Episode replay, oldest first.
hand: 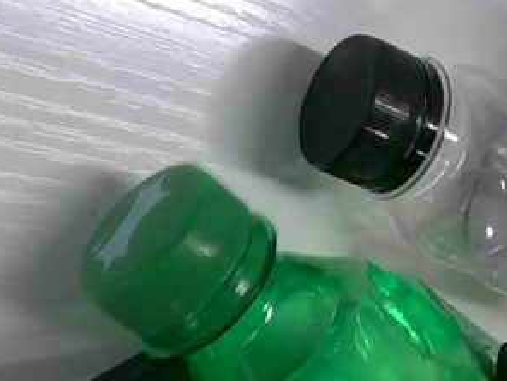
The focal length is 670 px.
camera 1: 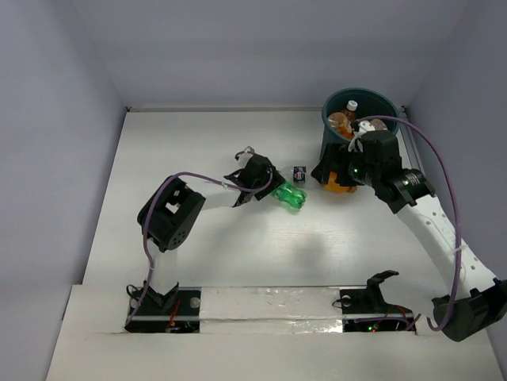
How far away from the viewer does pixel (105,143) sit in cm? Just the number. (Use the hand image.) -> 13.6
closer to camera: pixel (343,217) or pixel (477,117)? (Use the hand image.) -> pixel (477,117)
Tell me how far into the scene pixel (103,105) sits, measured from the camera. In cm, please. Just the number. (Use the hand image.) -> 13.4
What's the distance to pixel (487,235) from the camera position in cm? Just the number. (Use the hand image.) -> 14.4
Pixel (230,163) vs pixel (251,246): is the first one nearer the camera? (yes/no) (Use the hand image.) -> no
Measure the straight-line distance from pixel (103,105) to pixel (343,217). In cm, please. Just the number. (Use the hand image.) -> 6.5
